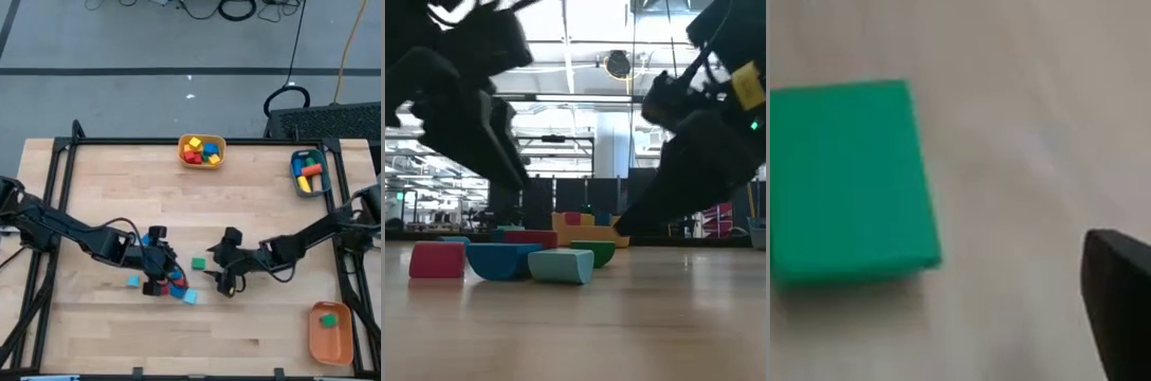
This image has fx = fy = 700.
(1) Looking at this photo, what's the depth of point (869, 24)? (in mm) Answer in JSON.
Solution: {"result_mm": 169}
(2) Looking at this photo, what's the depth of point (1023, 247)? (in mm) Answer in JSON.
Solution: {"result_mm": 147}
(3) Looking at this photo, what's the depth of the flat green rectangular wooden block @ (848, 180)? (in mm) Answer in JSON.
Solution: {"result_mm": 124}
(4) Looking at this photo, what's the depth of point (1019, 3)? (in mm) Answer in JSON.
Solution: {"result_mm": 180}
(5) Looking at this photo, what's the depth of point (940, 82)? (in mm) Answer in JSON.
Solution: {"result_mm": 164}
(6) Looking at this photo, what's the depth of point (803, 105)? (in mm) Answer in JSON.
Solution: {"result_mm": 129}
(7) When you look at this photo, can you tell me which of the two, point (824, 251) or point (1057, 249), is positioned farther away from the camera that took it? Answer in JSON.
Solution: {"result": "point (1057, 249)"}
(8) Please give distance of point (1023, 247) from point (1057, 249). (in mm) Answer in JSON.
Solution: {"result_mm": 7}
